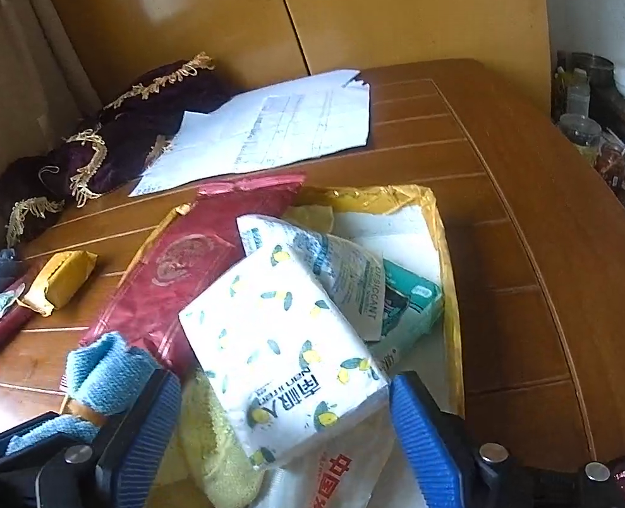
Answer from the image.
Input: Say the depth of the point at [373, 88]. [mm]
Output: Close to 504 mm.
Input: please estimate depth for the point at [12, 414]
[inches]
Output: Looks like 8.9 in.
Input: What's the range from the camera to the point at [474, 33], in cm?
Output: The depth is 53.0 cm.
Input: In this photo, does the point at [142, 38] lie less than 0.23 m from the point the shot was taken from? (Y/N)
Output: N
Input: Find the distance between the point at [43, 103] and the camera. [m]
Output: About 0.512 m from the camera.
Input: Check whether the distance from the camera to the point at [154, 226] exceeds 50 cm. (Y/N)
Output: N
